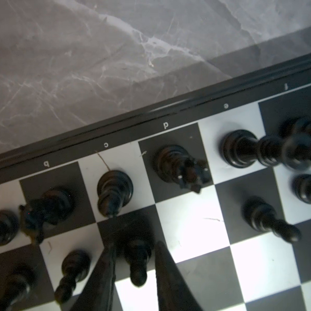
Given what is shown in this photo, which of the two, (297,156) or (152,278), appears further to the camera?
(152,278)

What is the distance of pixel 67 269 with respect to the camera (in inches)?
3.52

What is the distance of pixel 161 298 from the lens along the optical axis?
8.2 centimetres

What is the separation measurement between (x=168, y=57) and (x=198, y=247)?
0.373 feet

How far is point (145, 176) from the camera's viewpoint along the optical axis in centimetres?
10.0

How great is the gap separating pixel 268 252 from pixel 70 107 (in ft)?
0.492

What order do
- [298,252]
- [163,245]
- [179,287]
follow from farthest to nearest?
[298,252] > [163,245] > [179,287]

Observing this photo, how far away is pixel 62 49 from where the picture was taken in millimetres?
108

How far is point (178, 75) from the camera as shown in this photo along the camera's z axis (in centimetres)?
11.9

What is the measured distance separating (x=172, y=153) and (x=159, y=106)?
1.04 inches

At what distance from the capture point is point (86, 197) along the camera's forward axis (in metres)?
0.096

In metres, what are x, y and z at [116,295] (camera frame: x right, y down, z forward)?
(-0.024, 0.078, 0.103)

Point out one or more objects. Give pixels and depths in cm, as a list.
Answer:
- black pawn [136, 259]: 9.0 cm

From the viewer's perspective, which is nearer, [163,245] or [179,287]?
[179,287]

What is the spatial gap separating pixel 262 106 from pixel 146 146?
0.070 meters

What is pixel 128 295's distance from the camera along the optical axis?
10.4cm

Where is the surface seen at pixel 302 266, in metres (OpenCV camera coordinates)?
(0.087, 0.062, 0.117)

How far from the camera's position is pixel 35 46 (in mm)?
105
